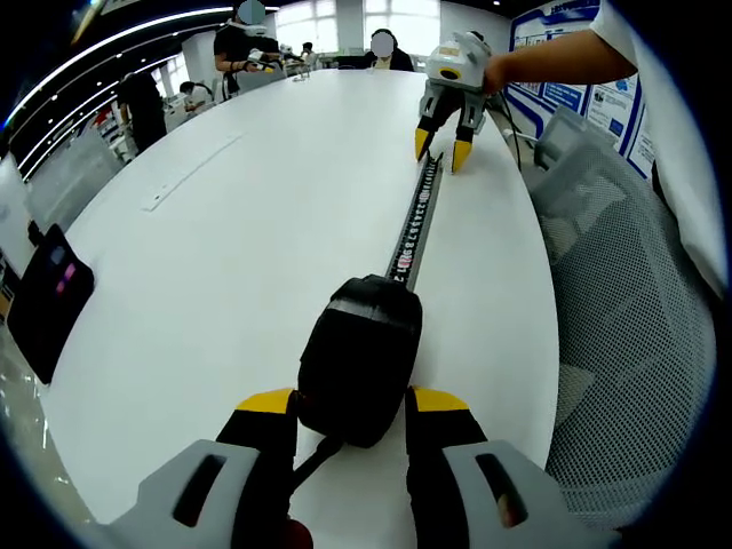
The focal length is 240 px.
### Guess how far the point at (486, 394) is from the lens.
approx. 0.150 m

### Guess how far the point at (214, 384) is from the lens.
approx. 0.154 m

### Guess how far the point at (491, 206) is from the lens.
approx. 0.272 m

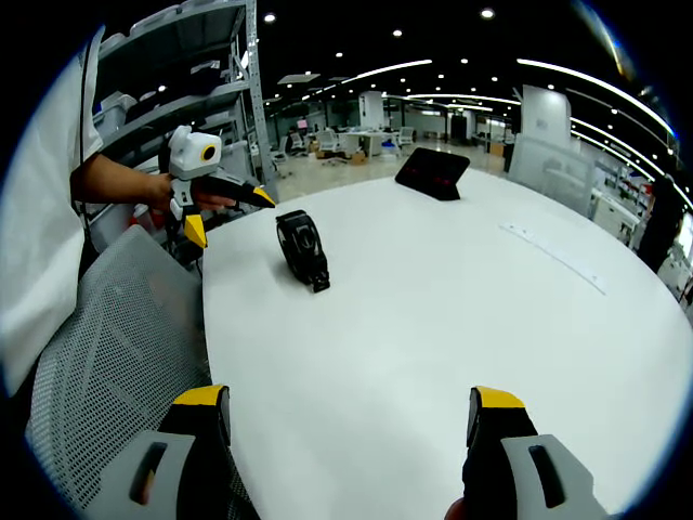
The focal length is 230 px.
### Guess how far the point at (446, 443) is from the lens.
approx. 0.137 m

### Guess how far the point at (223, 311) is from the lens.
approx. 0.277 m

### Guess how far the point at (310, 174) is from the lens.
approx. 3.605 m

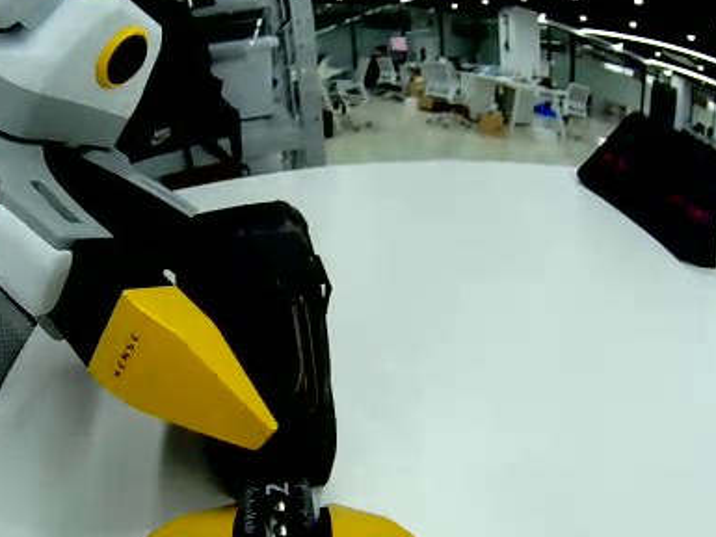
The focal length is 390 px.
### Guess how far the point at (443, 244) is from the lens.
approx. 0.296 m

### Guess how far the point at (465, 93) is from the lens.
approx. 4.249 m

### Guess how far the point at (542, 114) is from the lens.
approx. 4.255 m

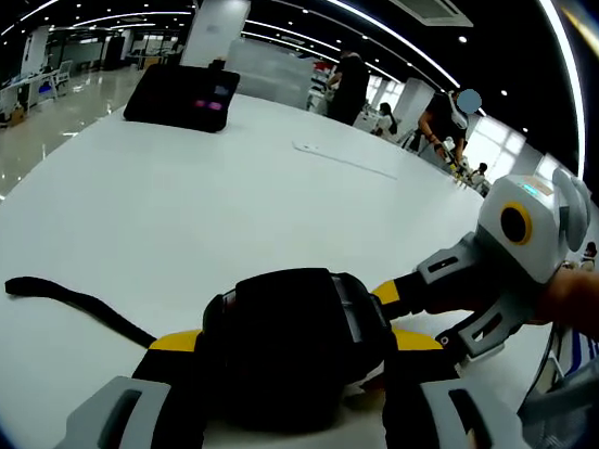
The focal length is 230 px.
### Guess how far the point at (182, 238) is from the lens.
approx. 0.193 m

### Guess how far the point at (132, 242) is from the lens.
approx. 0.166 m

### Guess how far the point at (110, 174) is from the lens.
approx. 0.220 m

